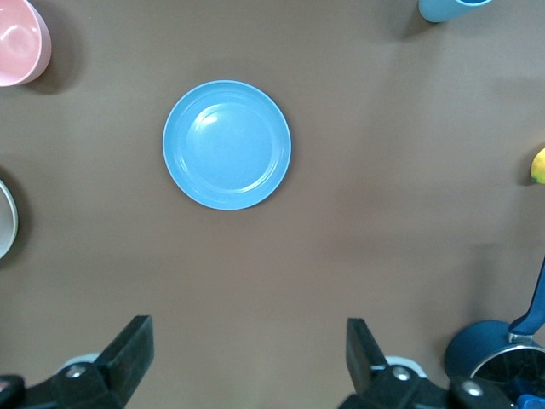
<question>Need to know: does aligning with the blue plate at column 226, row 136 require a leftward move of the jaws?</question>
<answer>yes</answer>
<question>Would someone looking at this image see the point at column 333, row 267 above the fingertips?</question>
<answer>yes</answer>
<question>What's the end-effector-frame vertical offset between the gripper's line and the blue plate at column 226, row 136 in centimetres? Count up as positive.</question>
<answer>+12.7</answer>
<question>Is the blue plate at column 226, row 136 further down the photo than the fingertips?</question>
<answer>no</answer>
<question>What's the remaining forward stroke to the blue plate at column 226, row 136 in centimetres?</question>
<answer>37.5</answer>
